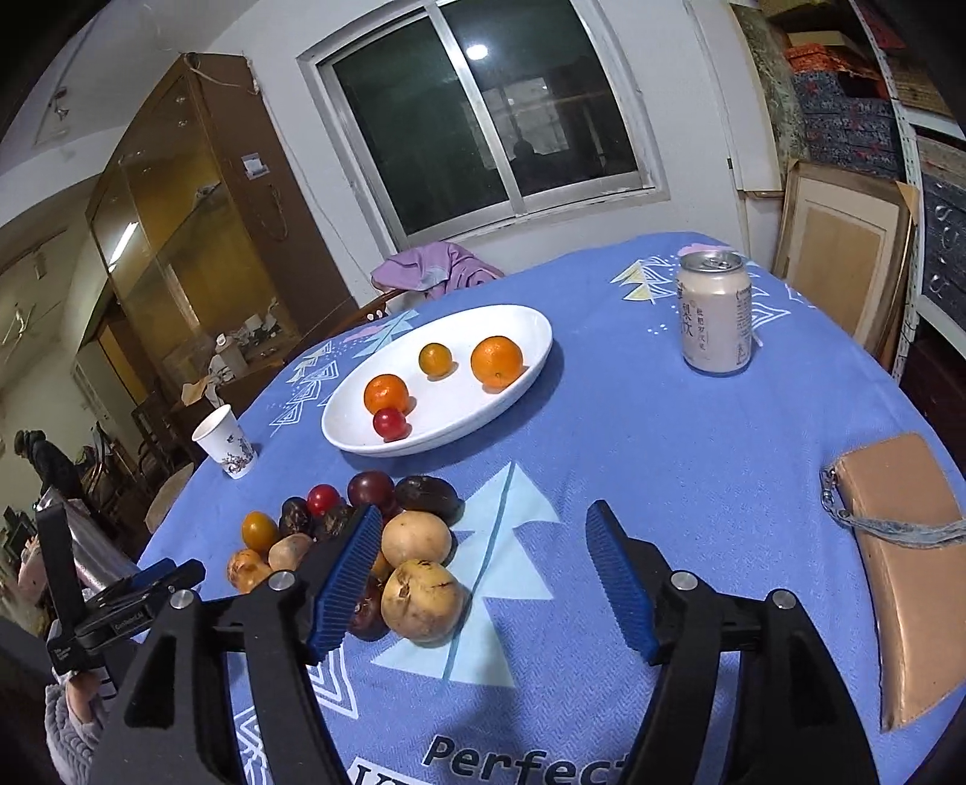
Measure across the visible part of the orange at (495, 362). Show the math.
Real size ≈ 4.5 cm
Edges: (479, 379), (515, 343)
Apparent size = √((515 − 479)² + (379 − 343)²) = 51 px
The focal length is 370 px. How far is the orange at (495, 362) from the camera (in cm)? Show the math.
Distance from the camera = focal length × real size ÷ apparent size = 370 × 4.5 ÷ 51 = 32.6 cm
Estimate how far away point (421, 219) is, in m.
1.463
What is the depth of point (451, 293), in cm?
65.4
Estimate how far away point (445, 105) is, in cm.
111.1
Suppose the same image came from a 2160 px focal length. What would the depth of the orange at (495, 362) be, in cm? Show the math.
Distance from the camera = focal length × real size ÷ apparent size = 2160 × 4.5 ÷ 51 = 190.6 cm
